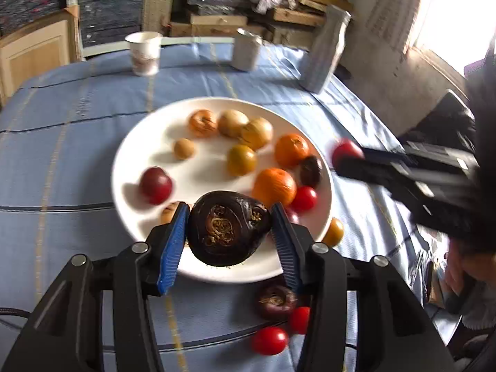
* **width of the dark purple fruit in scene:** 4.1 cm.
* **Euclidean the dark purple fruit at (226,228)–the white plate at (129,165):** 16.5 cm.
* **the dark purple fruit depth:** 10.3 cm.
* **the blue checked tablecloth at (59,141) z distance from camera:** 25.7 cm.
